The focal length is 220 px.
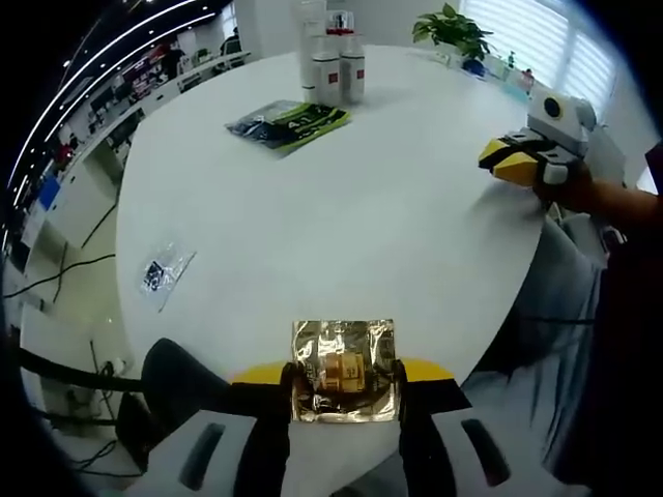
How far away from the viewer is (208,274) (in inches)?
5.66

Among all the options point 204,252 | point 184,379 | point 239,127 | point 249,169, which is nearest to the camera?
point 184,379

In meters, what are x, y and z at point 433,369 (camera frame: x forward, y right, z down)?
(0.088, 0.044, 0.050)

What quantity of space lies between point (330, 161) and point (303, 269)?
0.117 metres

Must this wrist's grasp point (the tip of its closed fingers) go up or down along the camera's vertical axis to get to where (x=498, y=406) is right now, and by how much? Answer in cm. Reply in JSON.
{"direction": "down", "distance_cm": 6.2}

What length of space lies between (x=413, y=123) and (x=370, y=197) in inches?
6.51

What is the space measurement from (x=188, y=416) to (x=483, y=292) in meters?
0.206

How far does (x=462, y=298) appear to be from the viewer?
0.133 metres

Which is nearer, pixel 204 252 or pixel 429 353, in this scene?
pixel 429 353

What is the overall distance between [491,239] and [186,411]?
249 millimetres

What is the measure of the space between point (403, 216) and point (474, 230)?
0.065 meters

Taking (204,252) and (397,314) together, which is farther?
(204,252)

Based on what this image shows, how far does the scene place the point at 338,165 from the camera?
0.635 ft

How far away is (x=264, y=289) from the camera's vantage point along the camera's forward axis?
139mm

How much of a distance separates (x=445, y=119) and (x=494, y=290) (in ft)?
0.895

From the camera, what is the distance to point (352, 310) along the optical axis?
0.132m

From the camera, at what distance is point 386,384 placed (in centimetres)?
10.4

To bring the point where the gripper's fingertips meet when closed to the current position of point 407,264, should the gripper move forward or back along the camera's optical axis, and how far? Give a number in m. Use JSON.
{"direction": "forward", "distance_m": 0.021}

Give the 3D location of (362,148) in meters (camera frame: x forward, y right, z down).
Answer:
(0.207, 0.022, -0.119)

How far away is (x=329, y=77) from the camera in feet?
0.701

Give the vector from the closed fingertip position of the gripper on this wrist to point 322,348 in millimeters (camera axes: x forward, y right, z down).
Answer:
(-11, -7, -4)

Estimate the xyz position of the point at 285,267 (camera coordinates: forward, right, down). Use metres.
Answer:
(0.146, -0.037, 0.003)

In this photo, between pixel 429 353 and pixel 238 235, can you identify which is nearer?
pixel 429 353

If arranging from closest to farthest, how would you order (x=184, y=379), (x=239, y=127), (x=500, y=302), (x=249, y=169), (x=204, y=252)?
(x=184, y=379), (x=500, y=302), (x=204, y=252), (x=249, y=169), (x=239, y=127)

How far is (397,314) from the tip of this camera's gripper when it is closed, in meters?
0.042

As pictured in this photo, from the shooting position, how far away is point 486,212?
0.168 m

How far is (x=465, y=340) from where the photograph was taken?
12.0 centimetres
